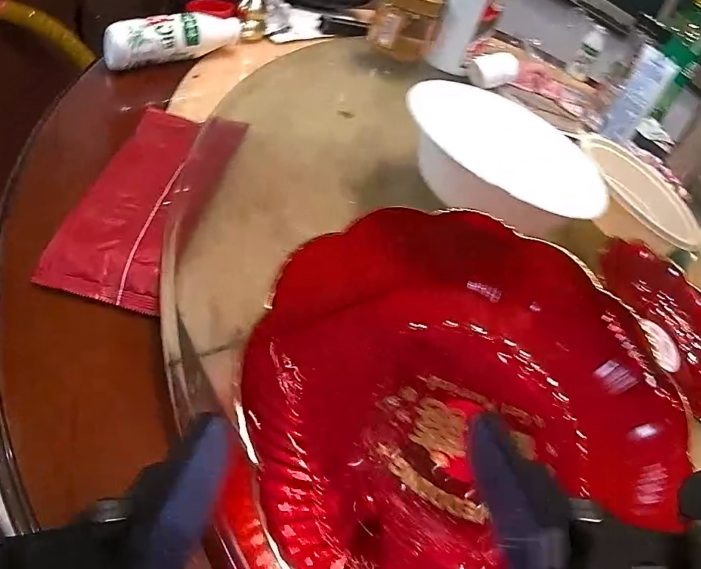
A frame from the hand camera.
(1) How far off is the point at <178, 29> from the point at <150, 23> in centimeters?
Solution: 2.9 centimetres
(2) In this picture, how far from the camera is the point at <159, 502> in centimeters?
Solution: 7.4 centimetres
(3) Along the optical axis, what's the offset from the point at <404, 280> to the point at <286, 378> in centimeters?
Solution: -5.2 centimetres
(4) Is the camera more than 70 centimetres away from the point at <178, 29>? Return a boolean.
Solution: False
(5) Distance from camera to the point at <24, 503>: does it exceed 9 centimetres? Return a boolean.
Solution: True
